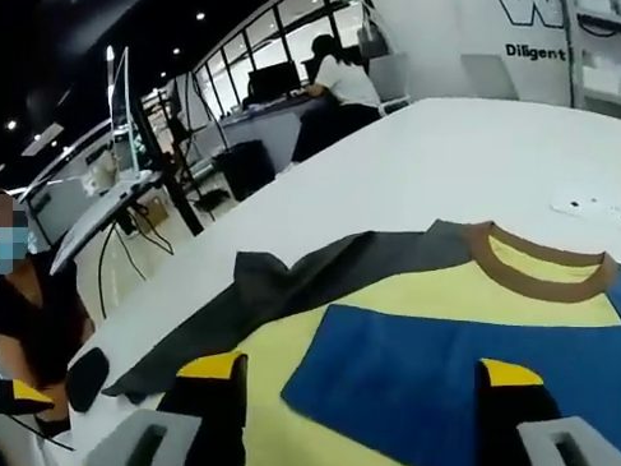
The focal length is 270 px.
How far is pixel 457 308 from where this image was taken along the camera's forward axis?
159mm

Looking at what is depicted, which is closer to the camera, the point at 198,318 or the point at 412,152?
the point at 198,318

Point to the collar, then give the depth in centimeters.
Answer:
[543, 262], 15.1 centimeters

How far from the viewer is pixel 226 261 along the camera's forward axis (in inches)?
12.78

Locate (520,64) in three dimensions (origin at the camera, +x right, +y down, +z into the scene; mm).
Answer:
(1591, -1388, 1325)

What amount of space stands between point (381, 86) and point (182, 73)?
5.18 meters

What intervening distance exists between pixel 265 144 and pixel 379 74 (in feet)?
3.54

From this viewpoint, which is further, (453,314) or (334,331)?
(334,331)

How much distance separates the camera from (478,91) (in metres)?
1.20

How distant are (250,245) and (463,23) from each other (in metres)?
2.36

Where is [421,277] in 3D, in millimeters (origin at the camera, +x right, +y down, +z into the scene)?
(85, 35, 194)

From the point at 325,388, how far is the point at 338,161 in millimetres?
400

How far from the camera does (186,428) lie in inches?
2.27

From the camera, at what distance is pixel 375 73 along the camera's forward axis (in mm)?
1776

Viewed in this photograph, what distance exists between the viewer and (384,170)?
1.256ft

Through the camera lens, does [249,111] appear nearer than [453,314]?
No

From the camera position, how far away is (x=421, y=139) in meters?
0.45

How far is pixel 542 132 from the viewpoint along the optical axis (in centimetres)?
34.3
